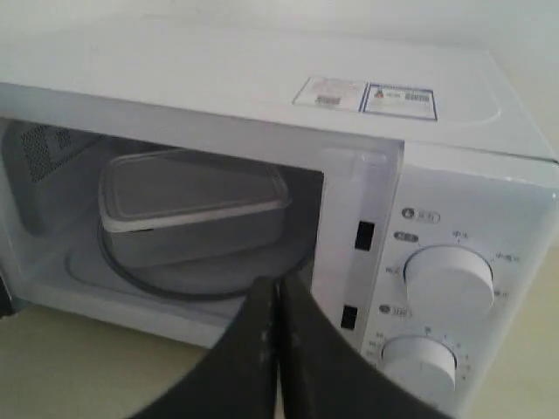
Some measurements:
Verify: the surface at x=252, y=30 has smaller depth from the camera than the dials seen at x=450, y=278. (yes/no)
No.
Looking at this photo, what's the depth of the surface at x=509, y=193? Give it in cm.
Approximately 21.6 cm.
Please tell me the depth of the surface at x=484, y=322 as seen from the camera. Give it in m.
Its depth is about 0.257 m.
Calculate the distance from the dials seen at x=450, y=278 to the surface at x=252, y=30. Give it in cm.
Around 38.8 cm, point to point.
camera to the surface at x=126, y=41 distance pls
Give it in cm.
Depth: 43.5 cm.
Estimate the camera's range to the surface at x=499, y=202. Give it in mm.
I'd say 218 mm.
